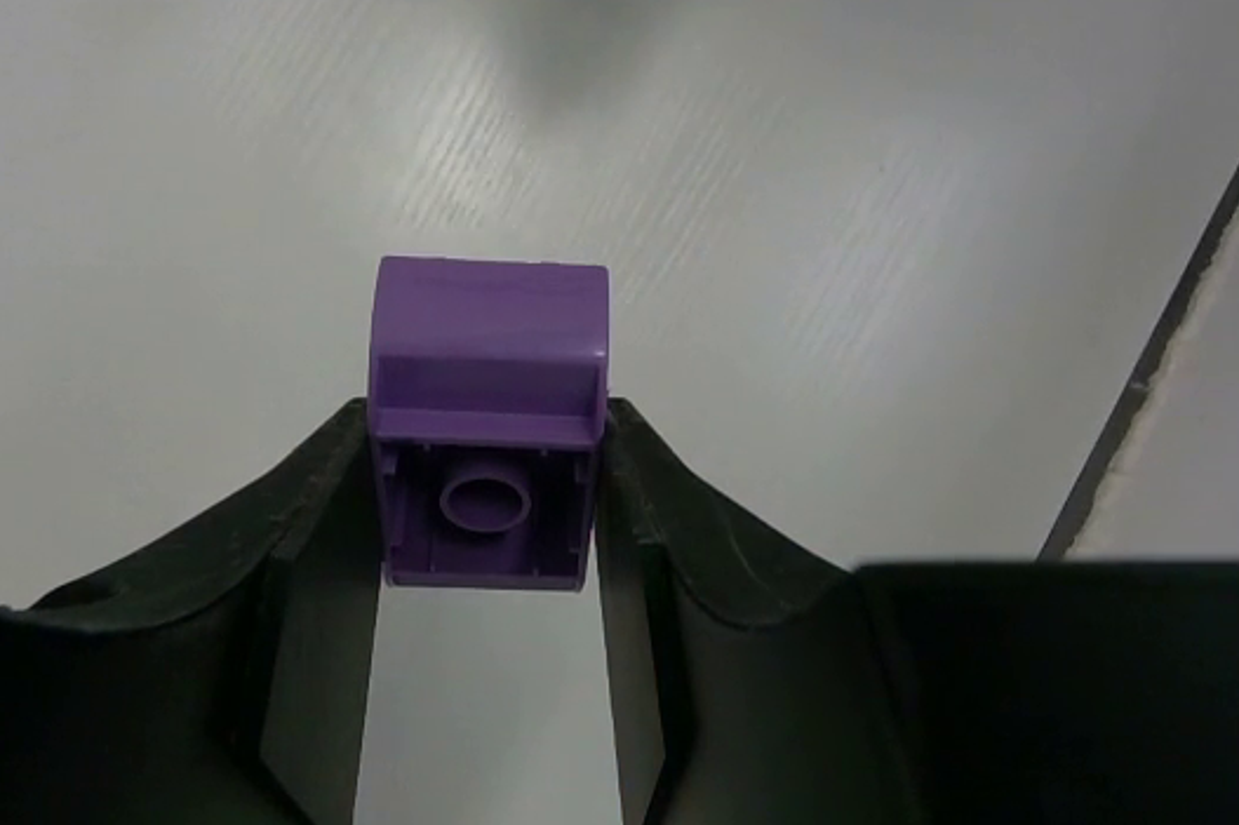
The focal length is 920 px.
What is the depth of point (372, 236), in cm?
32.1
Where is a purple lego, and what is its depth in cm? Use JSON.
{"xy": [487, 351], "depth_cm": 12.1}
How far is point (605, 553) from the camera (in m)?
0.117
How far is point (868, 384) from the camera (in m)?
0.337
